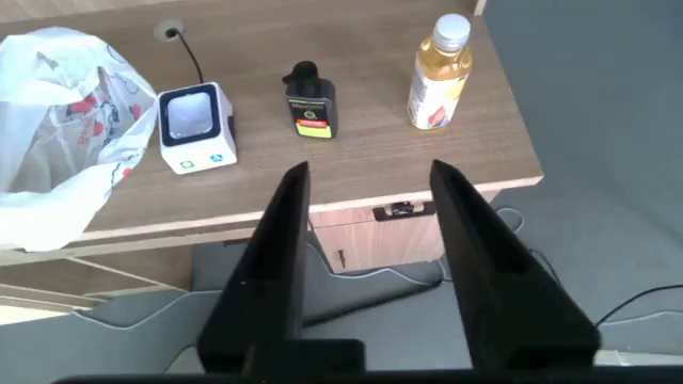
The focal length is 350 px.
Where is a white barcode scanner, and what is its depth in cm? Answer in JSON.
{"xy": [195, 127], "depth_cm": 50.5}
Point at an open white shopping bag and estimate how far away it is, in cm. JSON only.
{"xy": [59, 117], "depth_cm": 59.3}
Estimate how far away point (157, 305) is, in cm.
116.1
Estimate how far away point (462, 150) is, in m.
0.539
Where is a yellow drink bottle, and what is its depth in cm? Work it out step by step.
Position in the image: (439, 73)
Opposite edges: (414, 67), (468, 77)
Span in the image = sqrt((468 - 414)^2 + (77 - 67)^2) = 55 px
Real span: about 6.9 cm
Depth = focal length * real span / span in the image = 350 * 6.9 / 55 = 43.9 cm
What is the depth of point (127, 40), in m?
0.672
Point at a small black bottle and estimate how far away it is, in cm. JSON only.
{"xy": [308, 102], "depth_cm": 46.1}
